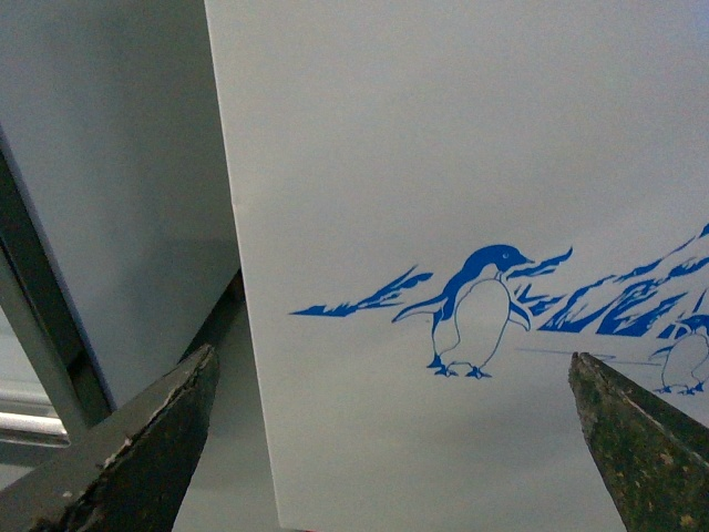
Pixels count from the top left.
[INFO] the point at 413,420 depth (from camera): 0.39 m
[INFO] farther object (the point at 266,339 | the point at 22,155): The point at 22,155
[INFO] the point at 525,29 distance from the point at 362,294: 0.19 m
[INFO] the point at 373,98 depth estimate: 0.26 m
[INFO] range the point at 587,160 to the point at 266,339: 0.27 m
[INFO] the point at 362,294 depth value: 0.33 m
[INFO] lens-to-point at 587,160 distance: 0.26 m
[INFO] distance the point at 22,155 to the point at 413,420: 0.45 m
